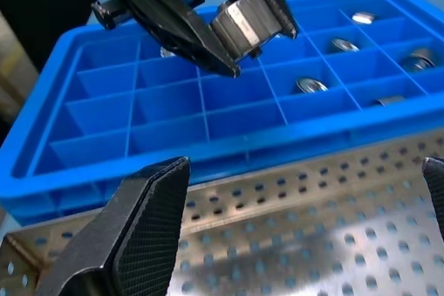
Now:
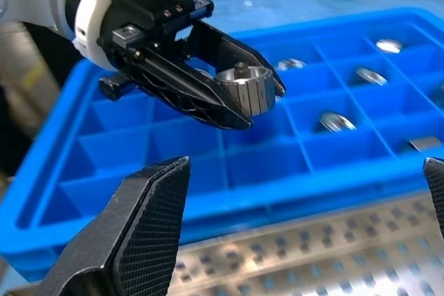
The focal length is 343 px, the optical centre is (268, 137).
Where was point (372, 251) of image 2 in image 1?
[344, 198]
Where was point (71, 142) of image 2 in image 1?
[59, 107]
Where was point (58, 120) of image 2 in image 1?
[45, 86]
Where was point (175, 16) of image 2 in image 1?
moved
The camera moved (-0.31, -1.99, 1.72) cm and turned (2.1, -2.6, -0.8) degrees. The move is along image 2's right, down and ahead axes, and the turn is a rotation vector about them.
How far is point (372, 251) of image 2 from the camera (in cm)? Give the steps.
Match in image 1: (344, 198)
Lens distortion: small
Without the rotation = (344, 198) rotated by (-2.1, 2.6, 0.8) degrees = (360, 213)
Disparity in y = 213 - 251 = -38 px
Pixels from centre = 213 - 137 = 76 px
Depth = (focal length * move down - pixels from centre * move ahead) / disparity = (343 * (-1.99) - 76 * 1.72) / (-38) = (-682.57 - 130.72) / (-38) = -813.29 / (-38) = 21.4 cm
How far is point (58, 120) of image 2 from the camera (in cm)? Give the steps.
Match in image 1: (45, 86)
Lens distortion: small
Without the rotation = (45, 86) rotated by (-2.1, 2.6, 0.8) degrees = (68, 97)
Disparity in y = 97 - 120 = -23 px
Pixels from centre = 97 - 137 = -40 px
Depth = (focal length * move down - pixels from centre * move ahead) / disparity = (343 * (-1.99) - (-40) * 1.72) / (-23) = (-682.57 - (-68.8)) / (-23) = -613.77 / (-23) = 26.7 cm
